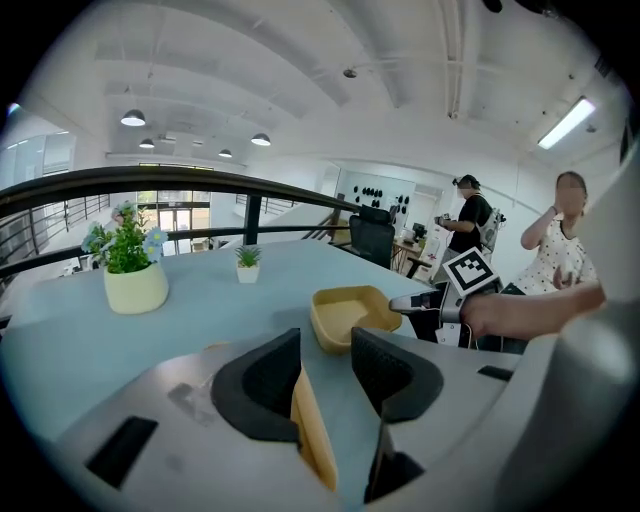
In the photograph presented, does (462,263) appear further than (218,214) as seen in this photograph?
No

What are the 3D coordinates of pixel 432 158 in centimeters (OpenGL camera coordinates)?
(208.5, 183.8, -222.6)

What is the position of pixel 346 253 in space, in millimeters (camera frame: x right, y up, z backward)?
(117, 4, -756)

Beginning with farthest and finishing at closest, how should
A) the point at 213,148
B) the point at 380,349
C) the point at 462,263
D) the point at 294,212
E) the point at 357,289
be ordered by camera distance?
1. the point at 213,148
2. the point at 294,212
3. the point at 357,289
4. the point at 462,263
5. the point at 380,349

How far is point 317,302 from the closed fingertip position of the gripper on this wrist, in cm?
18.6

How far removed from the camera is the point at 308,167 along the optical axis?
13.162 ft

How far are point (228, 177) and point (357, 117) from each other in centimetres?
398.7

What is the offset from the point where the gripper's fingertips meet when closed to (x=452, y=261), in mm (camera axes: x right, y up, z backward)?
(196, 42, -86)

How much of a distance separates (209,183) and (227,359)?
59.3 centimetres

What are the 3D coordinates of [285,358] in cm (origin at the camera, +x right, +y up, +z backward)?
(-2.1, -5.9, -7.4)

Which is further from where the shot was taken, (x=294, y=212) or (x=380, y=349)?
(x=294, y=212)

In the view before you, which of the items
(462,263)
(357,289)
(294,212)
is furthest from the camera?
(294,212)

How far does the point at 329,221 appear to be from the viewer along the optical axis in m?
3.661

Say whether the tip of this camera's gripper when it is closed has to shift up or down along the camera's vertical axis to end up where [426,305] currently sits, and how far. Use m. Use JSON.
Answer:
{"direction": "down", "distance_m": 0.030}

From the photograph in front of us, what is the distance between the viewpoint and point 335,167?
4.772 metres

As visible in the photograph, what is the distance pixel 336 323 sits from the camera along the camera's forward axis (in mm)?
272

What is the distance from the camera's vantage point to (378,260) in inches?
53.55

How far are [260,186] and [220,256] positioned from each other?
34.7 cm

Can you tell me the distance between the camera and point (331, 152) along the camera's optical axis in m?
3.469

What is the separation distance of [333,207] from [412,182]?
428.0 cm

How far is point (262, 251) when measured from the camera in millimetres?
537

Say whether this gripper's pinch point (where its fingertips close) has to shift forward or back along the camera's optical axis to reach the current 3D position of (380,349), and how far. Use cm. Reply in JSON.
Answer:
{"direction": "back", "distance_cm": 4.6}

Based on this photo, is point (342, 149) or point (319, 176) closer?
point (342, 149)

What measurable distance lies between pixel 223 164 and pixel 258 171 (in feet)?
4.580

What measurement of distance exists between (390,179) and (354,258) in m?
4.797

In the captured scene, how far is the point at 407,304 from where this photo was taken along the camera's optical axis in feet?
0.779

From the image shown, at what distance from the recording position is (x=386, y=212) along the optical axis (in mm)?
1444
